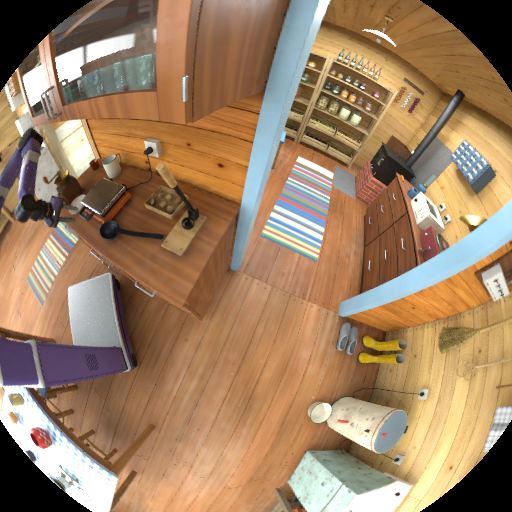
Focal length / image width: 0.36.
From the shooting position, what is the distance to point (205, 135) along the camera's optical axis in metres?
0.56

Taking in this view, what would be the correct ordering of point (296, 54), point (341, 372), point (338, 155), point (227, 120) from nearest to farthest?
point (296, 54)
point (227, 120)
point (341, 372)
point (338, 155)

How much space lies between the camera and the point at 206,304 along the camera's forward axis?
1.14 metres

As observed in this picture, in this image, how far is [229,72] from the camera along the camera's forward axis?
0.20m

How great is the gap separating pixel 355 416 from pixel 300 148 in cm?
344.9

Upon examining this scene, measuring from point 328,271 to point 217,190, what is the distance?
1.33m

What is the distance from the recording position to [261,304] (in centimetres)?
143.2

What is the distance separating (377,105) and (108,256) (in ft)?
12.09

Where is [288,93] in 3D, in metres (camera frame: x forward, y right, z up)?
(0.349, 0.087, 0.435)

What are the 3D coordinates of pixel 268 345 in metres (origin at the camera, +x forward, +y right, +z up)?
(1.298, 0.096, -0.691)

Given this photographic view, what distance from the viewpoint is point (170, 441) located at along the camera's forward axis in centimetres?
77.9

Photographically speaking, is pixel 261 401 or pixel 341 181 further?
pixel 341 181

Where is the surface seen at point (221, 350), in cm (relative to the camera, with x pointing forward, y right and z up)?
(122.2, -25.6, -70.2)

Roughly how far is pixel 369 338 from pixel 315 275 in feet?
2.76

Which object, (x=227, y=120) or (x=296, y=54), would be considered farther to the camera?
(x=227, y=120)

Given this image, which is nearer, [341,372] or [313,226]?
[341,372]

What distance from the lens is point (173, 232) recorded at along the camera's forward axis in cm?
66.9

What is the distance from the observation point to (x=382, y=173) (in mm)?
1873

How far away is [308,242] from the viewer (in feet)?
5.85

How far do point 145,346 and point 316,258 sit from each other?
1696 mm

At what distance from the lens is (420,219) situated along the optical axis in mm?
1080

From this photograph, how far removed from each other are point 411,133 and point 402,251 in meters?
2.56

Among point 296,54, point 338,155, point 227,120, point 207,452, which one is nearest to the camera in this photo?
point 296,54
